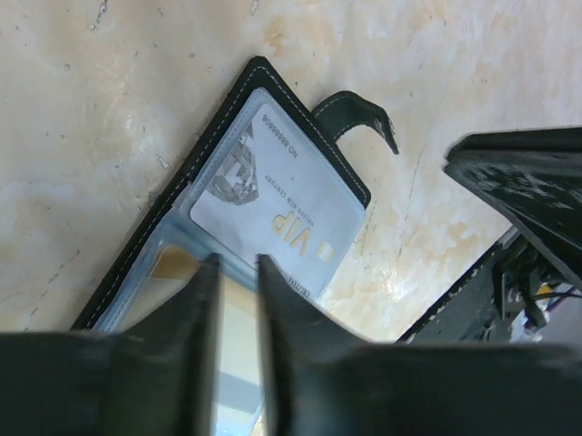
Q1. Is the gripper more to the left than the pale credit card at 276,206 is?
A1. Yes

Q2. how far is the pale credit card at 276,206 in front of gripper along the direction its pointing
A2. About 3.0 cm

